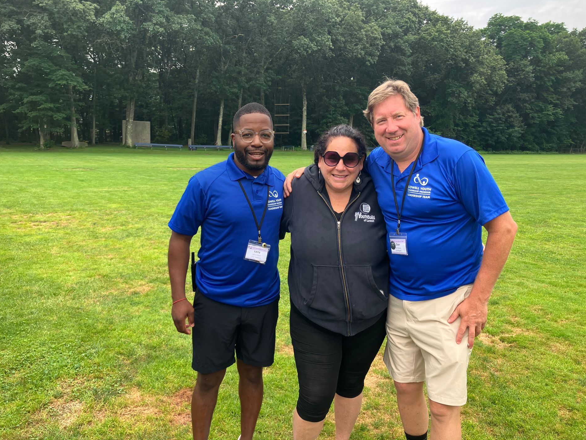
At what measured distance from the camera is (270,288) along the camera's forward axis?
2646mm

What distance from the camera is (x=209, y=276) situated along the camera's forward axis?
2.57 meters

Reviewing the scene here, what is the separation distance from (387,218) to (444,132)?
5166 centimetres

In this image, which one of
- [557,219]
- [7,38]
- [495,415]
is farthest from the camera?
[7,38]

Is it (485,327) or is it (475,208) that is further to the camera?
(485,327)

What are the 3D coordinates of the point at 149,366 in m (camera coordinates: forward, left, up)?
(3.73, 1.31, -1.34)

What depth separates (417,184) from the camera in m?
2.30

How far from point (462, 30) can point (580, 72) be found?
2170 centimetres

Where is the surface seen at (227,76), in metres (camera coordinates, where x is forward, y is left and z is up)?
(39.99, 6.45, 14.14)

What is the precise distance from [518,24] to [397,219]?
73852mm

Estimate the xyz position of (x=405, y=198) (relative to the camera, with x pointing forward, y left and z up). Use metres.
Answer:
(2.32, -0.64, 0.12)

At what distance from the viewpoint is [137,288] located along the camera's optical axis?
5576mm

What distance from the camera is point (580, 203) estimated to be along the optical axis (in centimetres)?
1251

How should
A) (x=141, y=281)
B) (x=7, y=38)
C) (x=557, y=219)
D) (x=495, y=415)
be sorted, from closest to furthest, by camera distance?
(x=495, y=415)
(x=141, y=281)
(x=557, y=219)
(x=7, y=38)

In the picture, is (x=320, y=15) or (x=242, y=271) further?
(x=320, y=15)

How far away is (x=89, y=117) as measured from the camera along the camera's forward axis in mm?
43488

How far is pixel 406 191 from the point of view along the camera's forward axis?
7.61ft

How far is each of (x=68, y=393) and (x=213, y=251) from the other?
196 centimetres

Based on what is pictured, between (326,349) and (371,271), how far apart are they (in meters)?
0.52

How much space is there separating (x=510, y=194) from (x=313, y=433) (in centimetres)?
1358

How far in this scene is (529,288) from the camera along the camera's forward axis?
19.1 feet

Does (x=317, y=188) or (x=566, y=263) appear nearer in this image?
(x=317, y=188)

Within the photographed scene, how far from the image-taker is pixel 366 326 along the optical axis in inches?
93.4
